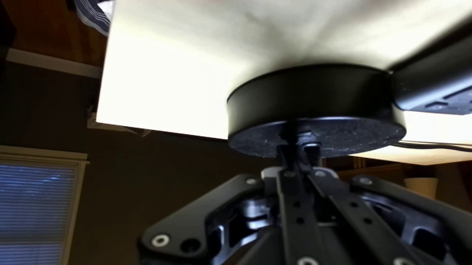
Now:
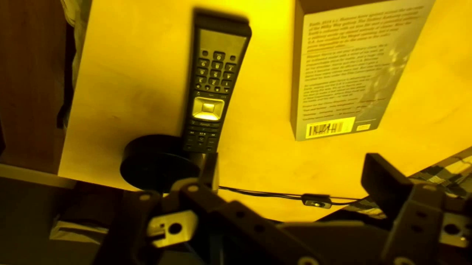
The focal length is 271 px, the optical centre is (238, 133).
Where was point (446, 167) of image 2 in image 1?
out of view
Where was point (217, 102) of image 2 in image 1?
out of view
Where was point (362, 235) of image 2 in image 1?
on the gripper
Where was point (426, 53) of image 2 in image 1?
out of view
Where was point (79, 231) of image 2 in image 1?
hidden
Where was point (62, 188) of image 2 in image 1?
[88, 77]
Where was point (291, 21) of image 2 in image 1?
out of view
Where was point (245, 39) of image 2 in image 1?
out of view
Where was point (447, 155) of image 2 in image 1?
out of view
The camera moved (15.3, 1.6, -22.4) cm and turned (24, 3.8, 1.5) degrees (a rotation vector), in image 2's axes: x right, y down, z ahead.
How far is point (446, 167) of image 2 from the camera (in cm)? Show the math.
In image 1: out of view, so can't triangulate
Depth ≈ 44.2 cm
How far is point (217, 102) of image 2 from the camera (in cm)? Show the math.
In image 1: out of view, so can't triangulate
Depth ≈ 28.6 cm
